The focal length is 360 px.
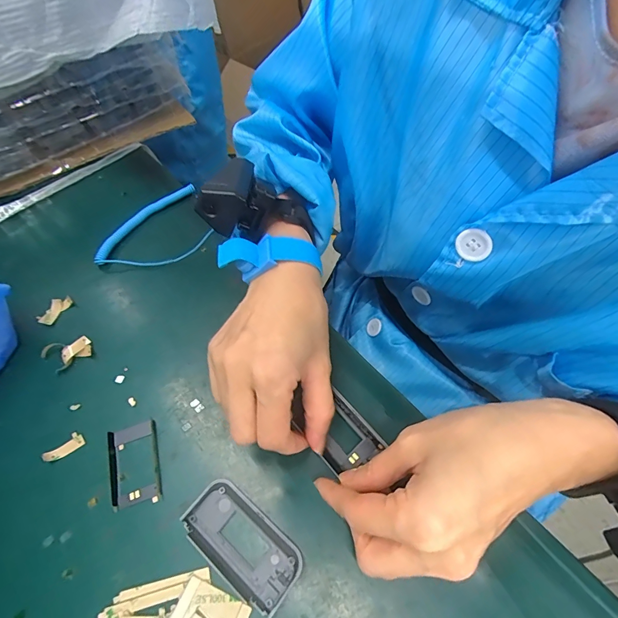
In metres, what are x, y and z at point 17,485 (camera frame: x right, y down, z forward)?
(-0.196, 0.119, 0.244)

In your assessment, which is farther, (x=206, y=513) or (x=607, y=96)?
(x=206, y=513)

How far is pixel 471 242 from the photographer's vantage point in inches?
8.23

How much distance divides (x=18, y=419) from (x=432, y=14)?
38.2 centimetres

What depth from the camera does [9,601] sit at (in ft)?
0.695

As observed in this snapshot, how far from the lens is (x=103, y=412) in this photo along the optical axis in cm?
27.2

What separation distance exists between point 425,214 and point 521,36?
0.313 feet

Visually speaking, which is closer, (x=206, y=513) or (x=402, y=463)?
(x=402, y=463)

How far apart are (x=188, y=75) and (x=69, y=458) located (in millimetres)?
861

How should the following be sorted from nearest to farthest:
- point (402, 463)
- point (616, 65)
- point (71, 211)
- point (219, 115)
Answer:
point (616, 65) → point (402, 463) → point (71, 211) → point (219, 115)

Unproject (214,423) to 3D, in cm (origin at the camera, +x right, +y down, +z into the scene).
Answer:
(-6.9, 8.4, 26.6)

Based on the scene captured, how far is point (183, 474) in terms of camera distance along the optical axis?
24.7 cm

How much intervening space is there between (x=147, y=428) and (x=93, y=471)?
0.042m

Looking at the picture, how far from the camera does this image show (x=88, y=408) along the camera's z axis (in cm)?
27.3

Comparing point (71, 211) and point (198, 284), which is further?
point (71, 211)

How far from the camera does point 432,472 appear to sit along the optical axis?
0.576 feet

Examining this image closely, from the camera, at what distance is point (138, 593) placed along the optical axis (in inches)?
8.34

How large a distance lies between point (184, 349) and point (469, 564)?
0.777ft

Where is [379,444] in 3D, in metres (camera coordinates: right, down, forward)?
(0.047, 0.090, 0.241)

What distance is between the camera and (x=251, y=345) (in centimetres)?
21.1

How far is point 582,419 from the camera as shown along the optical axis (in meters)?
0.182

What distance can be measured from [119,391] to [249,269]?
0.468 feet

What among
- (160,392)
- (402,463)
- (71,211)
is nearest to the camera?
(402,463)
